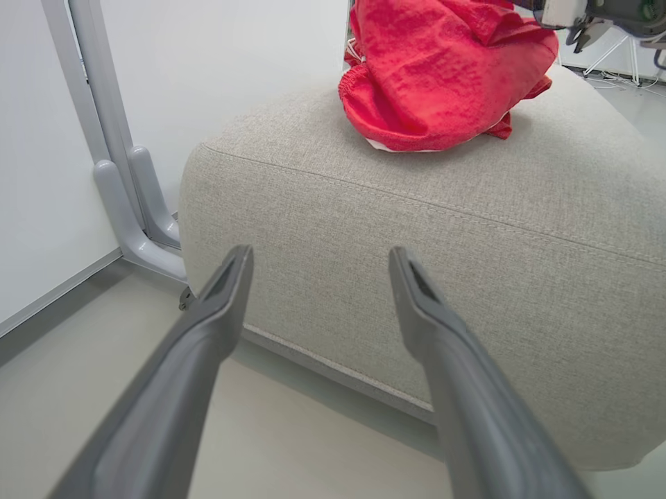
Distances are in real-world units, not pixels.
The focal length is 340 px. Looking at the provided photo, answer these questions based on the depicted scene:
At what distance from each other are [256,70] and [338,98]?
0.502 m

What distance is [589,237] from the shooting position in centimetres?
26.2

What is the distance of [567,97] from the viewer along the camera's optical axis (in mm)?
491

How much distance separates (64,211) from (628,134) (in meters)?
0.750

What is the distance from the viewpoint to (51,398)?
1.430 ft

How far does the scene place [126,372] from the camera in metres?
0.479

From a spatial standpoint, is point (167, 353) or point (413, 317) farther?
point (413, 317)

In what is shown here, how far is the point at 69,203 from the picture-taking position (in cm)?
48.3

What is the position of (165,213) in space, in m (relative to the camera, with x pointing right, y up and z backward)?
(-0.327, 0.070, -0.643)

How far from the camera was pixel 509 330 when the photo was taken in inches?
11.03

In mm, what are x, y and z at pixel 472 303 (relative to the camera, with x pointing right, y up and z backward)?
(112, -43, -282)

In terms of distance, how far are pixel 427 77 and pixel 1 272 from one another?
0.576 meters

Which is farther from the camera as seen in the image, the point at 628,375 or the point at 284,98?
the point at 284,98

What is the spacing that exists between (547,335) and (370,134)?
21.7cm

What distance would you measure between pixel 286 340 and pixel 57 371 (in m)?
0.361

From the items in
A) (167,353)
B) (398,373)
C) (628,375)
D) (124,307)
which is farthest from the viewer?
(124,307)

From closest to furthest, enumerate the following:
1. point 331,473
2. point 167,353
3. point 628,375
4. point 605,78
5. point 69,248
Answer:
point 167,353 → point 628,375 → point 331,473 → point 69,248 → point 605,78

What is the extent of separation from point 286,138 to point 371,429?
1.260 ft

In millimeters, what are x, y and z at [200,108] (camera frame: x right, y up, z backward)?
(-273, 294, -679)

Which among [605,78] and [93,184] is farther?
[605,78]

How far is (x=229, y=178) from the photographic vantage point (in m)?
0.344

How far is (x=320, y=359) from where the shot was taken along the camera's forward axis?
1.306ft

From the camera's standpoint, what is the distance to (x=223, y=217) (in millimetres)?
353
